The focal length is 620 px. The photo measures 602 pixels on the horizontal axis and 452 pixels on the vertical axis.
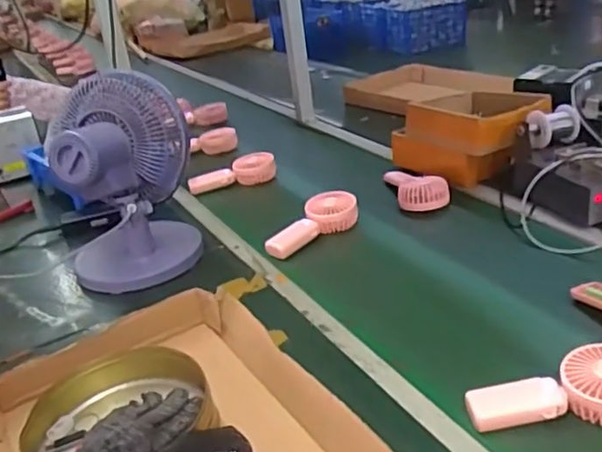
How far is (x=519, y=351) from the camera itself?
2.386 feet

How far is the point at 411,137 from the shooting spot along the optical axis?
3.844ft

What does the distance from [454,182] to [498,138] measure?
0.112 metres

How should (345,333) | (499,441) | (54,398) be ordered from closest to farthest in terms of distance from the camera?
(499,441) → (54,398) → (345,333)

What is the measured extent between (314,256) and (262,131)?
69.1cm

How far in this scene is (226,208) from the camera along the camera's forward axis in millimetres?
1240

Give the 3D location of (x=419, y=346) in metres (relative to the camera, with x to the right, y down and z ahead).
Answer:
(0.145, 0.148, 0.763)

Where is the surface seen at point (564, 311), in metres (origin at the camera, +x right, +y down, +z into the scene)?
(0.333, 0.108, 0.784)

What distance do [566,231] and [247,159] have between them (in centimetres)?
64.2

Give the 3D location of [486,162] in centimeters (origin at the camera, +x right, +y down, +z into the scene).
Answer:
(33.5, -11.4, 112.2)

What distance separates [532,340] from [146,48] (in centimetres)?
244.6

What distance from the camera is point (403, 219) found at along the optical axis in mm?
1067

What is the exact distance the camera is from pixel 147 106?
0.966 m

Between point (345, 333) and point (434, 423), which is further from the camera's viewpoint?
point (345, 333)

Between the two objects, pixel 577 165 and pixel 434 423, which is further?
pixel 577 165

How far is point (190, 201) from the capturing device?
1232 mm

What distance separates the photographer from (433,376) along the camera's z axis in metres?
0.700

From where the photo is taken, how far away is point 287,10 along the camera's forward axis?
147.3 centimetres

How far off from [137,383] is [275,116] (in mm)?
1049

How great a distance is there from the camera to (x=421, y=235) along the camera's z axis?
3.323 feet

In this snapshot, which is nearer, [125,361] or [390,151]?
[125,361]

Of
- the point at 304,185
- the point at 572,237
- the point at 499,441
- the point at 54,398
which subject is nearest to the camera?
the point at 499,441

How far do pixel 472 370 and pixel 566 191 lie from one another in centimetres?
37.1
